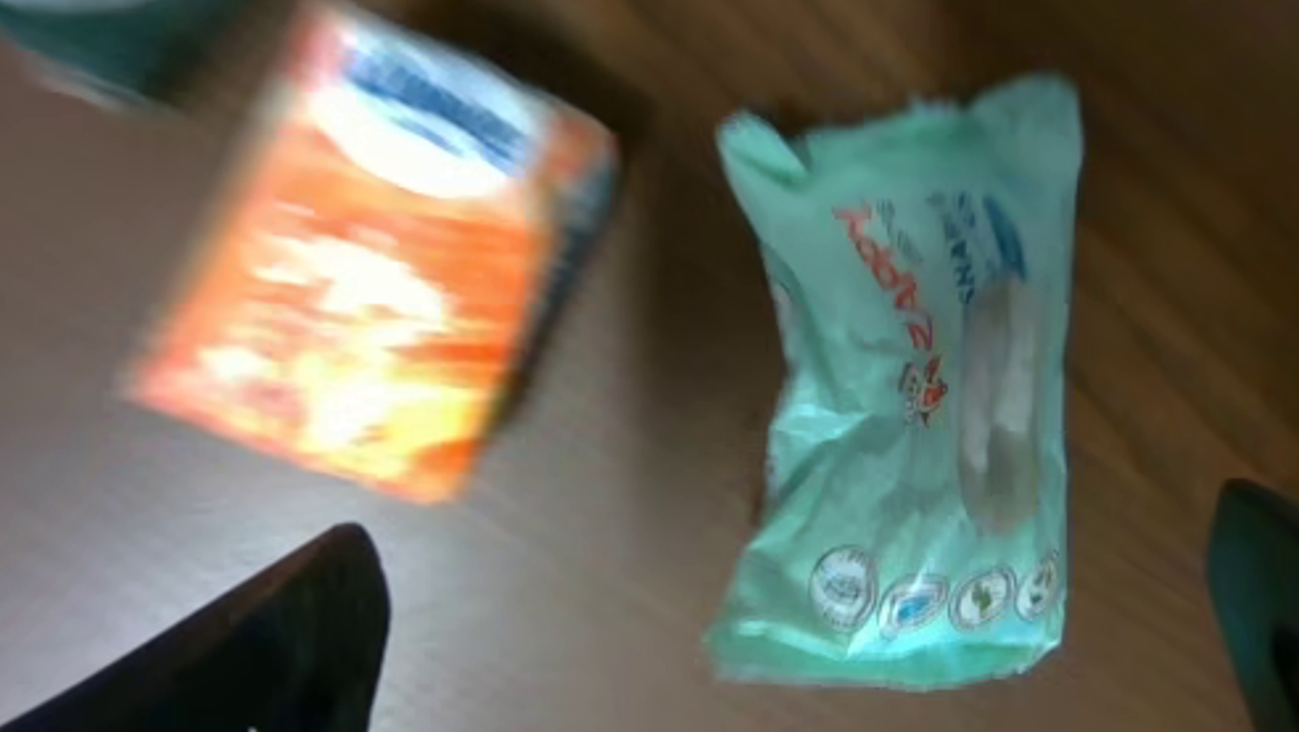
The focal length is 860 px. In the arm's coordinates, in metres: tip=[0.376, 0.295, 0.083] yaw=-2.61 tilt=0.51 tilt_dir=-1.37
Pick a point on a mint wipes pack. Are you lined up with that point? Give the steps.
Mint wipes pack: at (899, 585)
Spot straight below the gripper: (696, 455)
Gap right in the image ≈ 0.034 m
Gap up in the image ≈ -0.019 m
Image right, in the arm's axes = (cos(yaw), sin(yaw)) = (cos(-2.61), sin(-2.61)) = (-0.862, -0.507)
Image up, in the arm's axes = (-sin(yaw), cos(yaw)) = (0.507, -0.862)
Move = gap right * image right + gap up * image up = 0.034 * (-0.862, -0.507) + (-0.019) * (0.507, -0.862) = (-0.039, -0.001) m
Target = tip + move = (0.376, 0.295) + (-0.039, -0.001) = (0.337, 0.294) m
Length of the move = sqrt((-0.039)^2 + (-0.001)^2) = 0.039 m
Lined up (within 0.02 m)? 0.039 >= 0.02, so no
